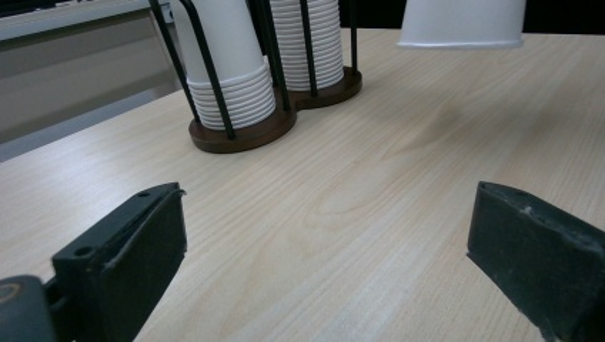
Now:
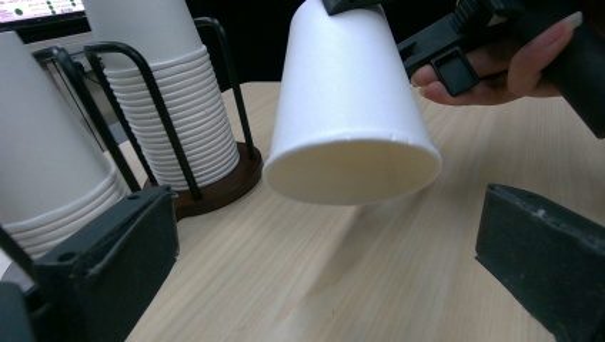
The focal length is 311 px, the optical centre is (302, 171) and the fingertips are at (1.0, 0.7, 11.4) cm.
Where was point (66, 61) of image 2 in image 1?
out of view
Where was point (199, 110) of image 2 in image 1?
[326, 26]
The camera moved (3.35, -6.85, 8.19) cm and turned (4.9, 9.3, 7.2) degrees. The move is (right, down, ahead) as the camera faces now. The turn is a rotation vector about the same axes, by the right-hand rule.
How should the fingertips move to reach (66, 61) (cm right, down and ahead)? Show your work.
Same point in image 1: out of view, so can't triangulate
Depth ≈ 15.9 cm
Right of the camera ≈ -12.2 cm
Down from the camera ≈ -5.7 cm
From the fingertips = (right, down, depth) − fingertips = (-12.2, -5.7, 15.9) − (1.0, 0.7, 11.4) = (-13.2, -6.4, 4.5) cm
Would the fingertips close on that exact spot? no
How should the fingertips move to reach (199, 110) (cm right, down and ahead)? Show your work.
Same point in image 1: (326, 26)
Lens distortion: small
With the camera's turn undone = (326, 26) rotated by (-4.9, -9.3, -7.2) degrees = (259, 58)
Shift in x = 259 − 199 = 60 px
Pixels from centre = 259 − 302 = -43 px
Depth = (focal length × move right − pixels from centre × move ahead) ÷ shift = (311 × 3.35 − (-43) × 8.19) ÷ 60 = (1041.85 − (-352.17)) ÷ 60 = 1394.02 ÷ 60 = 23.2 cm
Right of the camera = (x − centre x) × depth ÷ focal length = (199 − 302) × 23.2 ÷ 311 = -7.7 cm
Down from the camera = (y − centre y) × depth ÷ focal length = (110 − 171) × 23.2 ÷ 311 = -4.6 cm
From the fingertips = (right, down, depth) − fingertips = (-7.7, -4.6, 23.2) − (1.0, 0.7, 11.4) = (-8.7, -5.3, 11.8) cm
Would the fingertips close on that exact spot? no
